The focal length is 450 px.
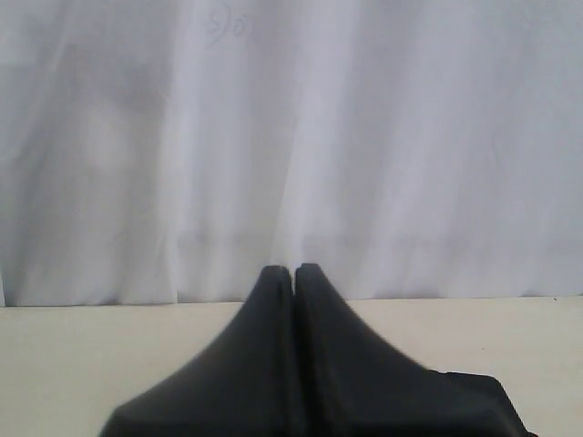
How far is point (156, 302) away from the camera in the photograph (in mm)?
667

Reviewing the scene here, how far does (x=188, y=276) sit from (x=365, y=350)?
0.62m

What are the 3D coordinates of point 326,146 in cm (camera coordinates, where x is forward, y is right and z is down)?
(62.2, 5.1, -7.2)

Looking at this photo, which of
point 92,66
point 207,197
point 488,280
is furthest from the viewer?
point 488,280

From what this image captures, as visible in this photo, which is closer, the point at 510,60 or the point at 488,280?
the point at 510,60

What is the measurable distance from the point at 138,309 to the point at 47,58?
0.36 m

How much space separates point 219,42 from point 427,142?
0.33 metres

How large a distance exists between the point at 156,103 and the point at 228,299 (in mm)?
322

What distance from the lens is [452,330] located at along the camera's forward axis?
2.352ft

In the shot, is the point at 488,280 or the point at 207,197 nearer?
the point at 207,197

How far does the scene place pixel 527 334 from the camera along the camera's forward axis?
73.5cm

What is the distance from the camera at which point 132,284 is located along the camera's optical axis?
645mm

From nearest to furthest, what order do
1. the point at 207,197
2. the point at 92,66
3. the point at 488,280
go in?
the point at 92,66 → the point at 207,197 → the point at 488,280

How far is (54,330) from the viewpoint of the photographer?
59.1 centimetres

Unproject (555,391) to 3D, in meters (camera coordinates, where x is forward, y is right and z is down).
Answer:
(0.615, 0.361, 0.264)

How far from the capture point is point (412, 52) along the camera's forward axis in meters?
0.58

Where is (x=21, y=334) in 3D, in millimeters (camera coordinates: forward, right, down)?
(578, -342, 174)

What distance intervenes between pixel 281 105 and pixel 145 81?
16.6 centimetres

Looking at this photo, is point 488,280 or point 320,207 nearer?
point 320,207

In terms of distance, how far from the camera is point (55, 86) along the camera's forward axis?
50.9 centimetres

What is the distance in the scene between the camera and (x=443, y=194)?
2.311ft

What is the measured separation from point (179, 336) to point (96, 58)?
14.48 inches

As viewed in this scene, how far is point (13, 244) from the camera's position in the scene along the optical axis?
1.906ft
